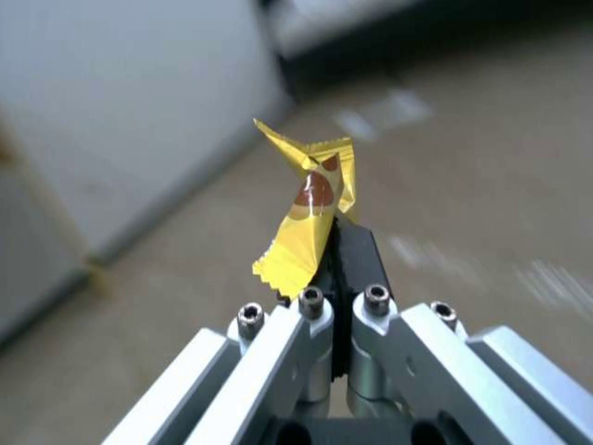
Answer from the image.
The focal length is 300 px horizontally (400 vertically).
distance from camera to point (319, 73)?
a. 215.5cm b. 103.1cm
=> a.
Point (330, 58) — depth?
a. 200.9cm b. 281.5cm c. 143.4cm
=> a.
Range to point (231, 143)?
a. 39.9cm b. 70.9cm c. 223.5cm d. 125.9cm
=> c.
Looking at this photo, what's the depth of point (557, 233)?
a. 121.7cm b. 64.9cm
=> b.
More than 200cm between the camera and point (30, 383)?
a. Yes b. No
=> b.
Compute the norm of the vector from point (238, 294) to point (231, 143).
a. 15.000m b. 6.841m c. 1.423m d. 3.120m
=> c.
